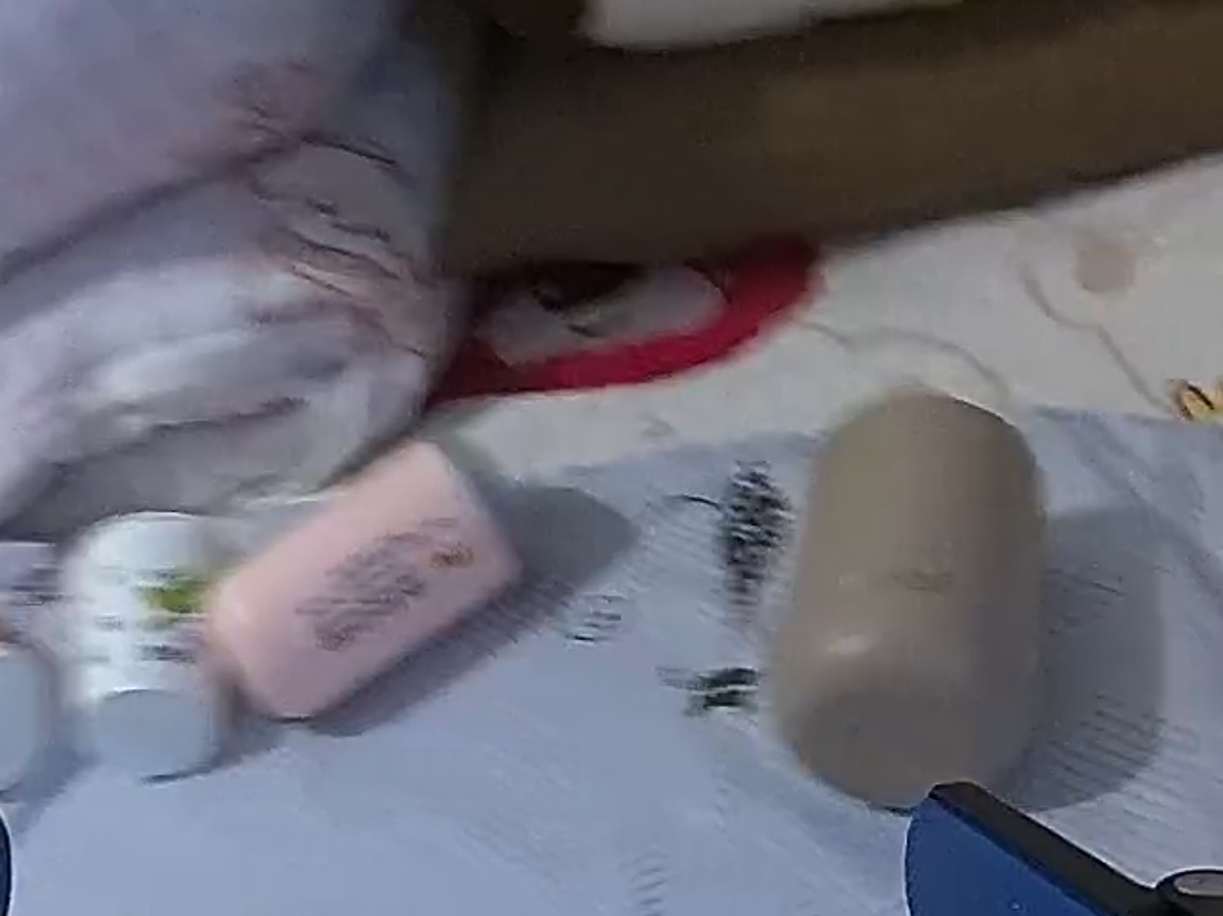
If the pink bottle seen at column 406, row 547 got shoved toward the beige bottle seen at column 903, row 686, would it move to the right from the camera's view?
yes
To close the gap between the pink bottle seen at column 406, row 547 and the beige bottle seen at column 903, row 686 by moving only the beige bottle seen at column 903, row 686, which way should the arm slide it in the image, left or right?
left
